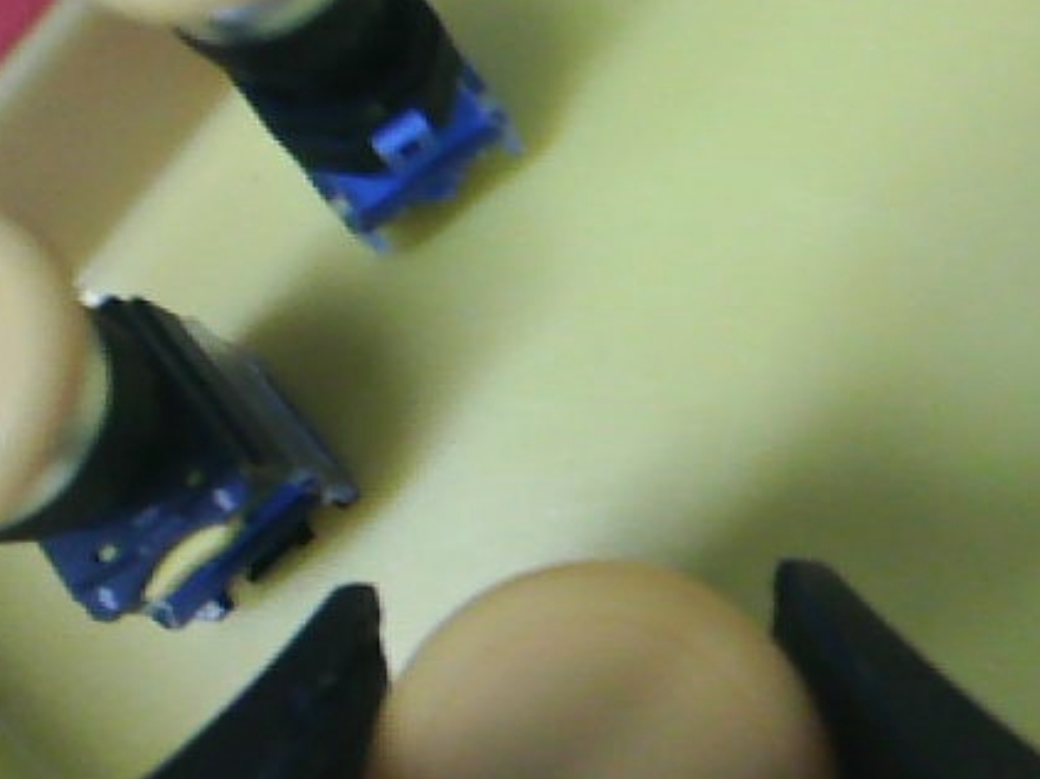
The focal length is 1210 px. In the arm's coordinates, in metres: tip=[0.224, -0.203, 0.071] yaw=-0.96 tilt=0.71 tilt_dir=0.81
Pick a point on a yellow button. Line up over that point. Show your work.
Yellow button: at (612, 745)
Where the gripper would land: (598, 669)
Error right in the picture ≈ 0.005 m
Error up in the picture ≈ -0.007 m
Picture right, in the arm's axes = (cos(yaw), sin(yaw)) = (cos(-0.96), sin(-0.96)) = (0.574, -0.819)
Picture up, in the arm's axes = (-sin(yaw), cos(yaw)) = (0.819, 0.574)
Move = error right × picture right + error up × picture up = 0.005 × (0.574, -0.819) + (-0.007) × (0.819, 0.574) = (-0.003, -0.008) m
Goal = tip + move = (0.224, -0.203) + (-0.003, -0.008) = (0.221, -0.211) m
Length of the move = √((-0.003)² + (-0.008)²) = 0.009 m
Lined up already (within 0.02 m)? 0.009 < 0.02, so yes
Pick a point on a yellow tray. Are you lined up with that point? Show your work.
Yellow tray: at (920, 191)
Where the gripper would land: (598, 669)
Error right in the picture ≈ 0.042 m
Error up in the picture ≈ 0.073 m
Picture right, in the arm's axes = (cos(yaw), sin(yaw)) = (cos(-0.96), sin(-0.96)) = (0.574, -0.819)
Picture up, in the arm's axes = (-sin(yaw), cos(yaw)) = (0.819, 0.574)
Move = error right × picture right + error up × picture up = 0.042 × (0.574, -0.819) + 0.073 × (0.819, 0.574) = (0.084, 0.008) m
Goal = tip + move = (0.224, -0.203) + (0.084, 0.008) = (0.308, -0.195) m
Length of the move = √(0.084² + 0.008²) = 0.084 m
Lined up (within 0.02 m)? 0.084 ≥ 0.02, so no
